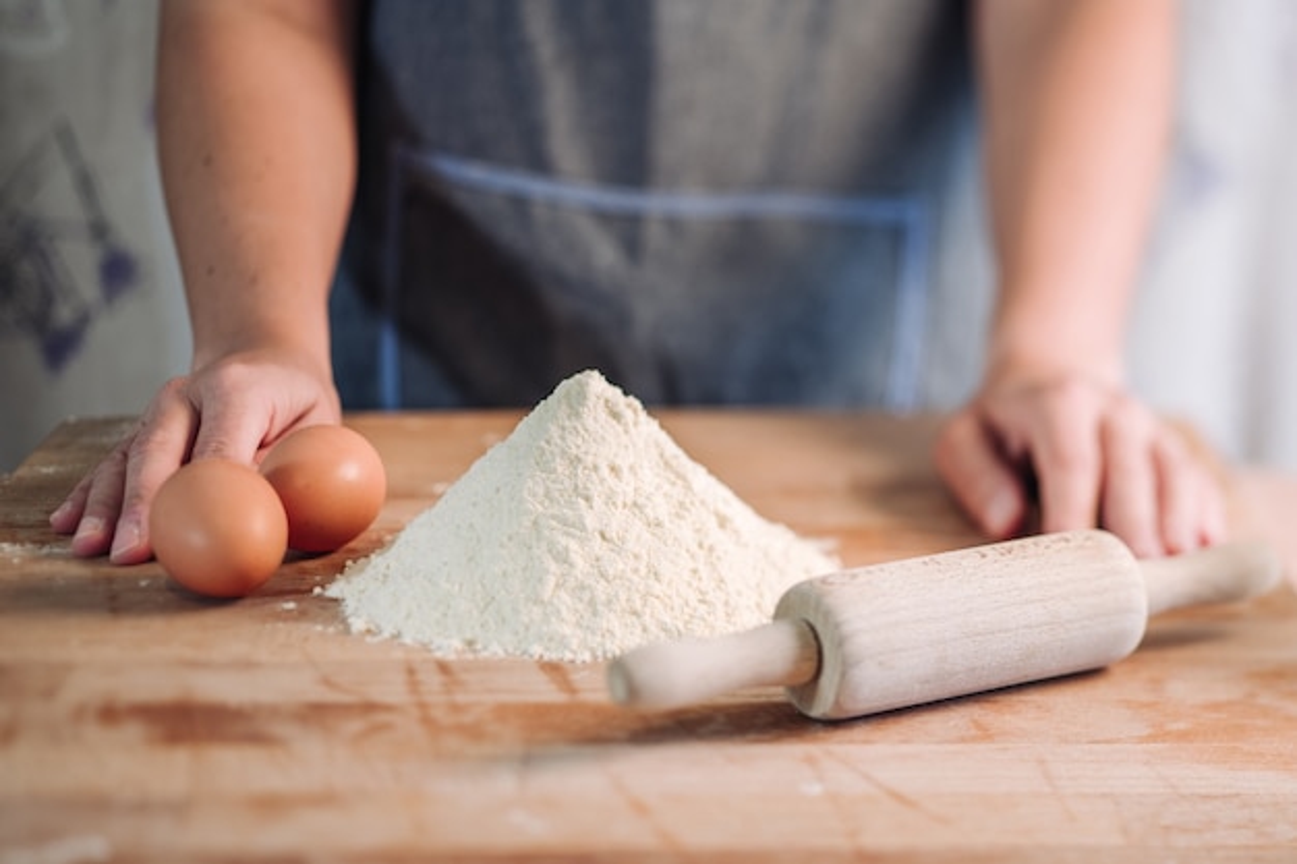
i wonder if the brown egg @ (218, 529) is wider than 0.08 m
Write 1 for yes and 0 for no.
0
How far back from the lens is the rolling pin?
0.815 m
Please work out how wide the rolling pin is.
0.052 m
real length of the pile of flour?
0.197 m
